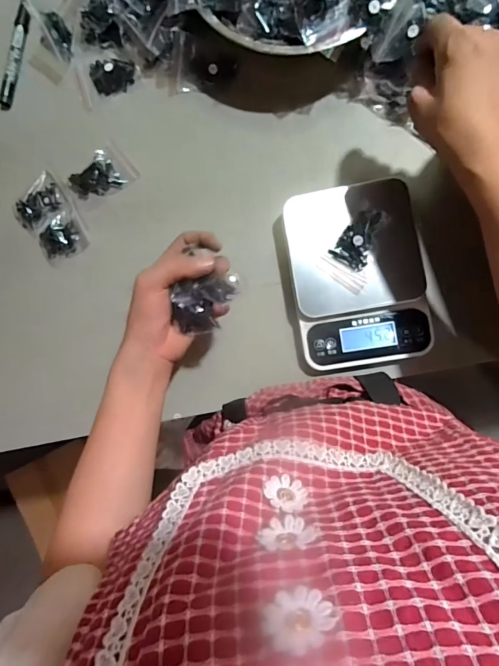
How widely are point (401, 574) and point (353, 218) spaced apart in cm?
34.9

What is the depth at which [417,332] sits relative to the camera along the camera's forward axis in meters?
0.437

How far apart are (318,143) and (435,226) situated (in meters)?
0.171

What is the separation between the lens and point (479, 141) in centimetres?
30.1

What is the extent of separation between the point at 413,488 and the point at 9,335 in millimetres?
597

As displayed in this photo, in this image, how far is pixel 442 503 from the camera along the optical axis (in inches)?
7.93

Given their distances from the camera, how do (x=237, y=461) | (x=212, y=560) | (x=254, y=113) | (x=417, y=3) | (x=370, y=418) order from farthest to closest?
1. (x=254, y=113)
2. (x=417, y=3)
3. (x=370, y=418)
4. (x=237, y=461)
5. (x=212, y=560)

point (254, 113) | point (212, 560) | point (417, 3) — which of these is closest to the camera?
point (212, 560)

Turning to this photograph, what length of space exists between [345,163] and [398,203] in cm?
9.0

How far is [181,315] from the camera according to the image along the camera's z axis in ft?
1.276

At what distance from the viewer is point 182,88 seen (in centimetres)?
49.0

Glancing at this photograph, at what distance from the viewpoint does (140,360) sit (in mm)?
363

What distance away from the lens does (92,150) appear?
491 mm

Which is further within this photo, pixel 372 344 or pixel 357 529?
pixel 372 344

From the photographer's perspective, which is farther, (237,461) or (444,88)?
(444,88)

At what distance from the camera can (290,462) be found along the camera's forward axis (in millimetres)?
251

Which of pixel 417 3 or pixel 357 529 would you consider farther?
pixel 417 3

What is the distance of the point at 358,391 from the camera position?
38.4 cm

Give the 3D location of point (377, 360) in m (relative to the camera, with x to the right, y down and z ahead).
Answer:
(0.146, 0.032, 0.449)

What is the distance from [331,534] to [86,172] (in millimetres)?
482

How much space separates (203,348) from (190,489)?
0.802ft

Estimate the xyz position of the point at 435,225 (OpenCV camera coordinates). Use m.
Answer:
(0.216, -0.124, 0.457)

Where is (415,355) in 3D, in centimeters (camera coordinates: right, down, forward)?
(18.6, 2.6, 44.3)
